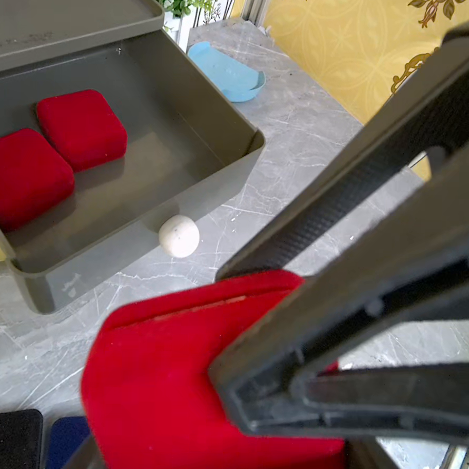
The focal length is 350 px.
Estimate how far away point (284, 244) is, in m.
0.08
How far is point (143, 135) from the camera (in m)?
0.32
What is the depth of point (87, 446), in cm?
8.2
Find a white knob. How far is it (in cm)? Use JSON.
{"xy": [178, 231], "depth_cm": 24.1}
